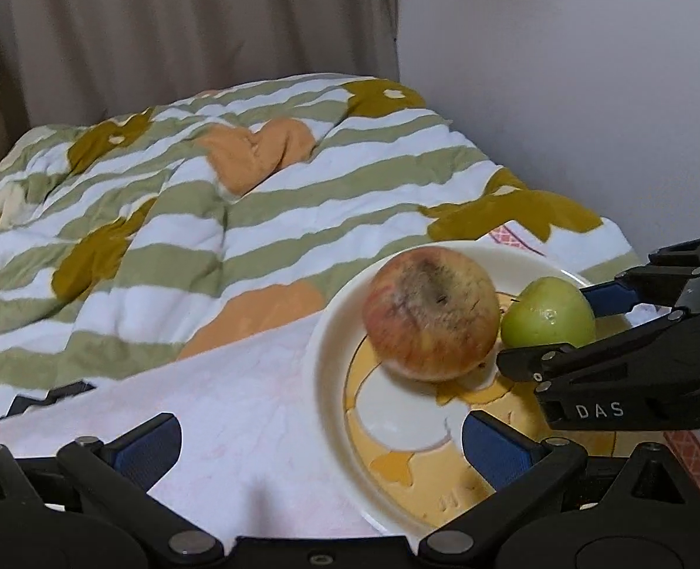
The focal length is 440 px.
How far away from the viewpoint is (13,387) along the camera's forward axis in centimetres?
43.1

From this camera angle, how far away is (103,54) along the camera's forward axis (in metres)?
0.961

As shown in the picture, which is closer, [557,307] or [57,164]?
[557,307]

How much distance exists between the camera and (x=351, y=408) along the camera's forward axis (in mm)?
229

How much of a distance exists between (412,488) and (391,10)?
1248 millimetres

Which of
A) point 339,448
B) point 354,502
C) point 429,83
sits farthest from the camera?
point 429,83

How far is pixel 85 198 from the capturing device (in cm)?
71.2

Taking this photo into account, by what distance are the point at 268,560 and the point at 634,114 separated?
77.9cm

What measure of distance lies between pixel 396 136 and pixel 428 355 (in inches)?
26.58

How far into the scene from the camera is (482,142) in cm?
99.2

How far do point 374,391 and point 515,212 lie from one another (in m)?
0.352

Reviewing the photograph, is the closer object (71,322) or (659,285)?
(659,285)

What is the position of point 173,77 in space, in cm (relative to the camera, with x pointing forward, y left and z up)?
(110.2, 50.1, 61.3)

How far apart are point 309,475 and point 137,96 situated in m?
1.257

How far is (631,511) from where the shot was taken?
0.059 m

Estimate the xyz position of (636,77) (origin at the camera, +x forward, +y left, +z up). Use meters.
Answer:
(0.537, -0.464, 0.340)

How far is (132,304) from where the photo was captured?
1.575ft

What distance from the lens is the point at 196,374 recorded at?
26.1 centimetres

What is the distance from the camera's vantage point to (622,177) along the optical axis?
0.648 meters

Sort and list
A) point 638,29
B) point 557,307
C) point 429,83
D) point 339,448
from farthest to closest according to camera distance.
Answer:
1. point 429,83
2. point 638,29
3. point 557,307
4. point 339,448

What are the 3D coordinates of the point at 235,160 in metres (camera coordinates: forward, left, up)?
(0.719, 0.194, 0.216)

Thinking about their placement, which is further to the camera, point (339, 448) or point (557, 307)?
point (557, 307)

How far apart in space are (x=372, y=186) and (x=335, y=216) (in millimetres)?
96
